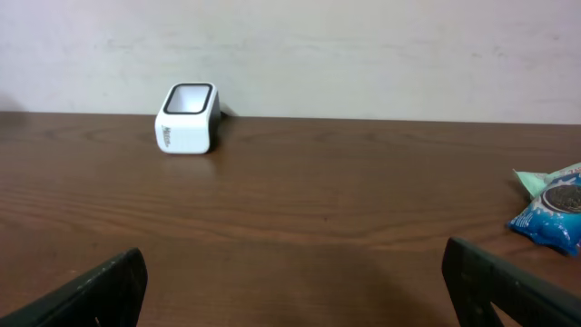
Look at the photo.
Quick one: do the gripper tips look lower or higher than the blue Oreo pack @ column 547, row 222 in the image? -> lower
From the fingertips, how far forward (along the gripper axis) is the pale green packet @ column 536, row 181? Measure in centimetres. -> 26.0
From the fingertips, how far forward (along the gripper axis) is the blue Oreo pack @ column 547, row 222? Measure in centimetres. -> 18.6
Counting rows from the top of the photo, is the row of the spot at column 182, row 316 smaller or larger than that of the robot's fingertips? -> larger
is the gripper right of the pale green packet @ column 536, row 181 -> no
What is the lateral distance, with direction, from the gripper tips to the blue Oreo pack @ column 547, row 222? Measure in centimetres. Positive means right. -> 27.5
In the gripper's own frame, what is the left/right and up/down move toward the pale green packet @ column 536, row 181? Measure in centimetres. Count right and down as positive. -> [31.6, 10.6]
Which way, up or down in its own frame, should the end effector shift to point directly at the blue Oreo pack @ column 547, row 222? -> down
